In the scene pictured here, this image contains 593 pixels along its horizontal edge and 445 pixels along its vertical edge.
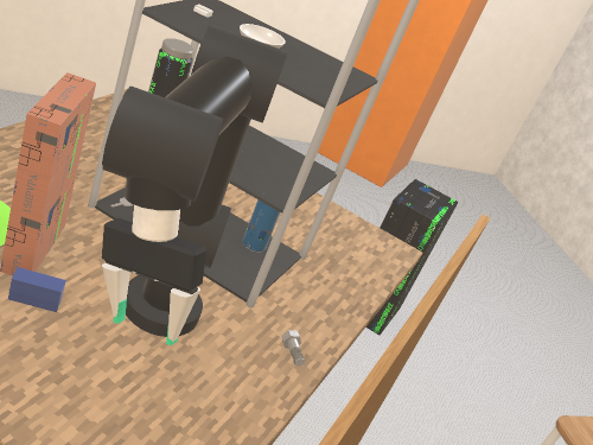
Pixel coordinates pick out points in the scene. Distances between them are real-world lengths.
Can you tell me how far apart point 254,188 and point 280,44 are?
0.847 feet

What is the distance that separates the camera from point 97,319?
1.248 meters

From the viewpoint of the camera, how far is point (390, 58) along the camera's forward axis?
1394 mm

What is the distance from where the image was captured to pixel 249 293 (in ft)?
4.750

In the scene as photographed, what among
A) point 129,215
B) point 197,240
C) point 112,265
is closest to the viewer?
point 112,265

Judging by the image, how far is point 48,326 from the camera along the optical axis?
3.915 ft

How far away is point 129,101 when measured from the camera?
0.846 metres

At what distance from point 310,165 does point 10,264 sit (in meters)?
0.537

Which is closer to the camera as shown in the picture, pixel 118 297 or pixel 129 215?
pixel 118 297

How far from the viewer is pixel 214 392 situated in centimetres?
120.6

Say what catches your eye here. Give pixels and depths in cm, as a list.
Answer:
- bolt (293, 345): 133.6 cm
- bowl (262, 35): 138.1 cm
- block (37, 290): 120.3 cm

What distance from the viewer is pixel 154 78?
55.09 inches

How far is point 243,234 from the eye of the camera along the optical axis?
161.5cm

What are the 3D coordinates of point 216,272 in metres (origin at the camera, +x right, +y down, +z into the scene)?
(-0.157, 0.098, 1.467)

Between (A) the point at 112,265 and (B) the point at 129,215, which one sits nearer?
(A) the point at 112,265

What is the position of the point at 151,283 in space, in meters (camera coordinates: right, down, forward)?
(-0.246, 0.103, 1.259)

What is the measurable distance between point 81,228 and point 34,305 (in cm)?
25.6

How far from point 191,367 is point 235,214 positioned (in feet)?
1.704
